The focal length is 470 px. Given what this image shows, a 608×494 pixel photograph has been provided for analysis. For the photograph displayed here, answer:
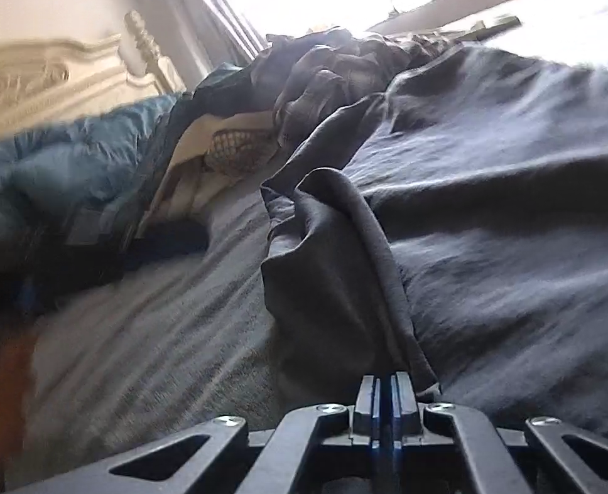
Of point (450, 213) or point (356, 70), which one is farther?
point (356, 70)

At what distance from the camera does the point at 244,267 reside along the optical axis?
1.080ft

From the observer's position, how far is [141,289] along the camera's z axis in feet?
1.53

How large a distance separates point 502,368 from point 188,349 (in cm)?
19.5

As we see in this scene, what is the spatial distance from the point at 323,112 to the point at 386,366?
43.5 centimetres

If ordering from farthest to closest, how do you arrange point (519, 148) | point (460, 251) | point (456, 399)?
point (519, 148) → point (460, 251) → point (456, 399)

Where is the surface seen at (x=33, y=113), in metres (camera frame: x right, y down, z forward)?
(-0.985, -0.485, 1.437)

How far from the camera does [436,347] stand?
143 mm

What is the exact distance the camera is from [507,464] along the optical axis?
0.07 m

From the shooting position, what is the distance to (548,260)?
142mm

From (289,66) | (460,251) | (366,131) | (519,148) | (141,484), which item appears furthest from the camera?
(289,66)

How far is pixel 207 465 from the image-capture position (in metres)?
0.07

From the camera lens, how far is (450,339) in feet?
0.46

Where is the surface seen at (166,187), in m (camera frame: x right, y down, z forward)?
(-0.229, -0.100, 0.752)

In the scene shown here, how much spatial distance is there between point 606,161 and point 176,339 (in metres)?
0.26

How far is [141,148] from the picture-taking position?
1.12 meters

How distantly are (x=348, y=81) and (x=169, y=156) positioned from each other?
1.275 feet

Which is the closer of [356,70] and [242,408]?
[242,408]

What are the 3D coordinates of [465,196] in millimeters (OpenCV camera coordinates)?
(70, -23, 197)

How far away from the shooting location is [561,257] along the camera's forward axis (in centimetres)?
13.9

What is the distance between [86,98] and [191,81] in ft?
2.27

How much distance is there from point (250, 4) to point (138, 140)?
171.5 centimetres

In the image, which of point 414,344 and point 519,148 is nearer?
point 414,344
